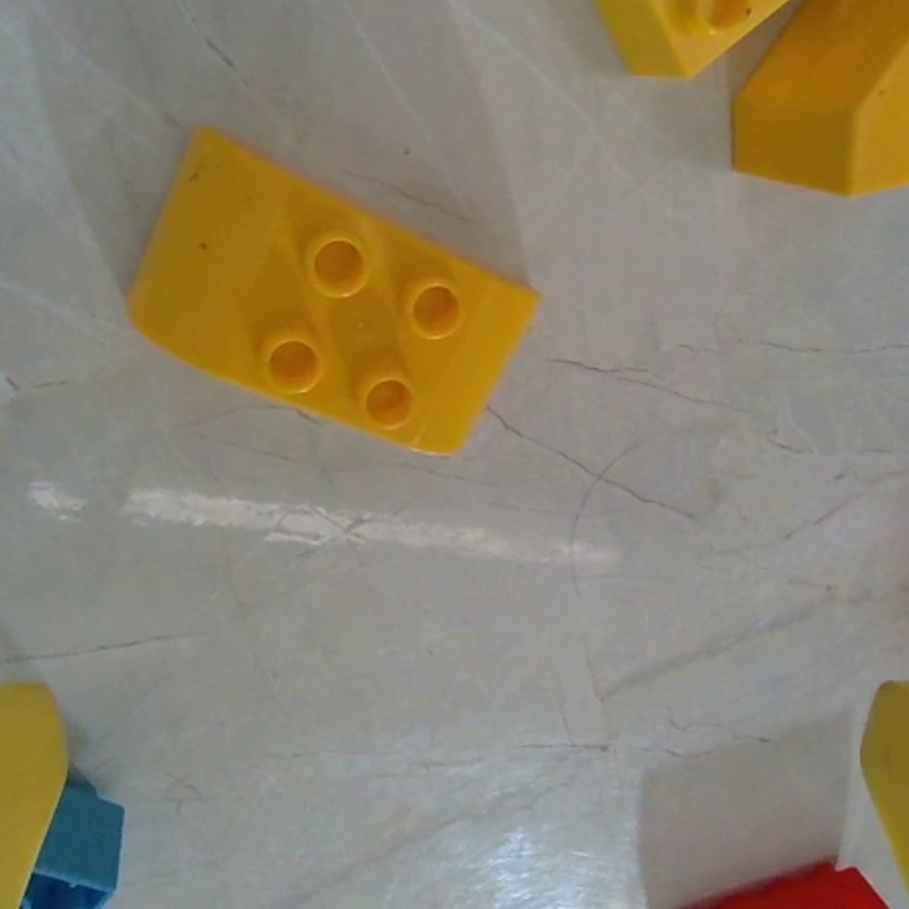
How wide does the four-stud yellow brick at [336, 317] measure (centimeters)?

3

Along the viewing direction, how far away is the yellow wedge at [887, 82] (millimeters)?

116

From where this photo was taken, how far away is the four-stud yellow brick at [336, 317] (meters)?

0.12

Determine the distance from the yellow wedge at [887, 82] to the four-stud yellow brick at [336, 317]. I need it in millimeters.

88

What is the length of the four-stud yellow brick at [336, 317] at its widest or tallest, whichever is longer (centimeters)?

6

